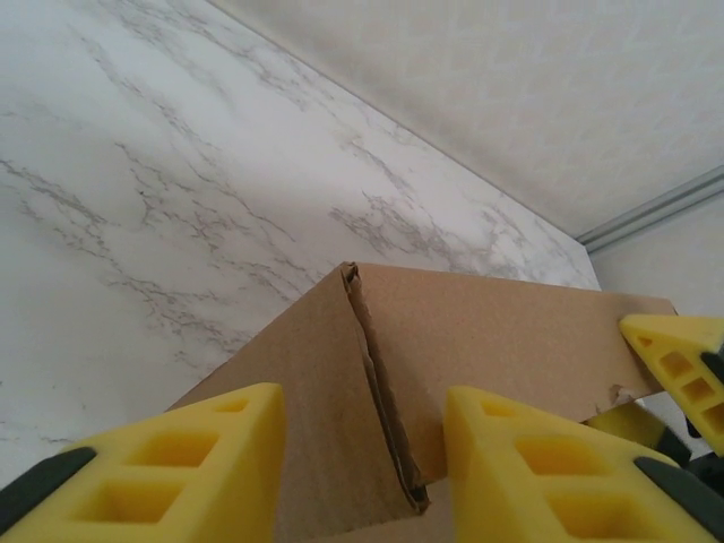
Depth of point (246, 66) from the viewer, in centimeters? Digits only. 36.2
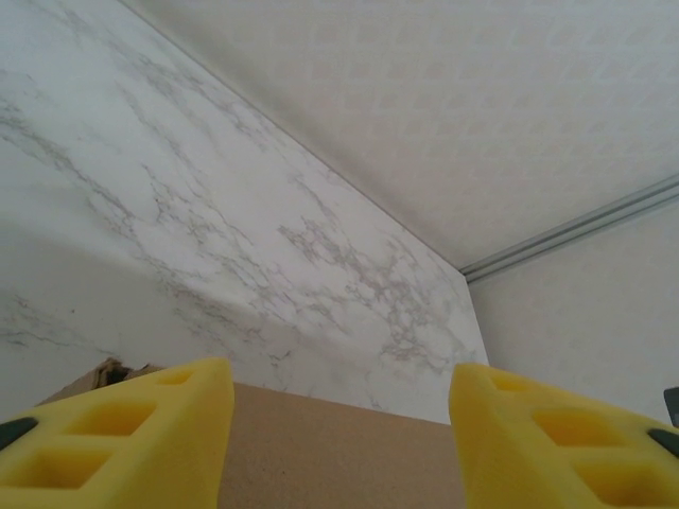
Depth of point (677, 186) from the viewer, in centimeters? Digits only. 73.8
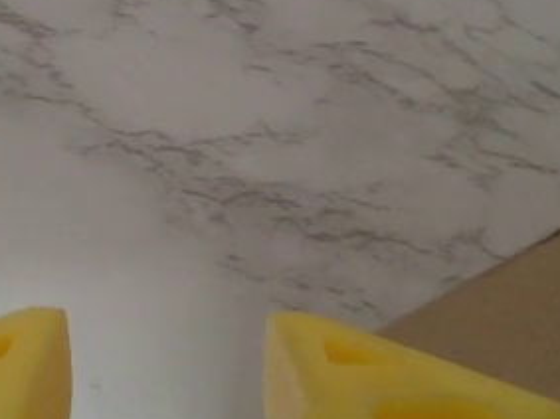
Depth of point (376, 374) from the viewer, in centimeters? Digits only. 7.8
